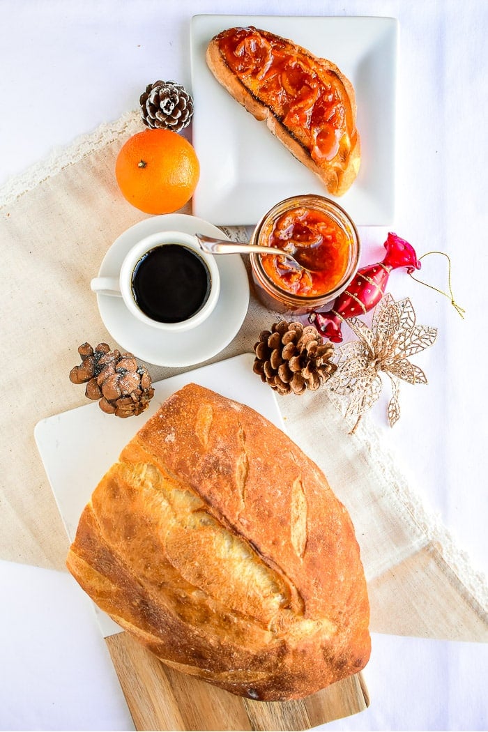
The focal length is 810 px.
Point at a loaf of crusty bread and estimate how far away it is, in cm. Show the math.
Pixel: (226, 553)
Endpoints: (130, 443), (337, 680)
Size in the image = √((337 − 130)² + (680 − 443)²) = 315 px
Physical size ≈ 23.6 cm
Depth = focal length × physical size / size in the image = 810 × 23.6 / 315 = 60.7 cm
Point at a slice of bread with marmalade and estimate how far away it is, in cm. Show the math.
Pixel: (293, 100)
Endpoints: (224, 31), (358, 170)
Size in the image = √((358 − 224)² + (170 − 31)²) = 193 px
Physical size ≈ 16.1 cm
Depth = focal length × physical size / size in the image = 810 × 16.1 / 193 = 67.6 cm
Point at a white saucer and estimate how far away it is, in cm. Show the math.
Pixel: (187, 339)
Endpoints: (127, 230), (212, 355)
Size in the image = √((212 − 127)² + (355 − 230)²) = 151 px
Physical size ≈ 12.6 cm
Depth = focal length × physical size / size in the image = 810 × 12.6 / 151 = 67.6 cm
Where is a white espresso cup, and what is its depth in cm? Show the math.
Pixel: (166, 281)
Endpoints: (94, 278), (219, 286)
Size in the image = √((219 − 94)² + (286 − 278)²) = 125 px
Physical size ≈ 10.1 cm
Depth = focal length × physical size / size in the image = 810 × 10.1 / 125 = 65.4 cm
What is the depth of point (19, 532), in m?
0.698
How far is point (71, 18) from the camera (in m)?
0.707
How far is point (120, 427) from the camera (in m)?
0.682
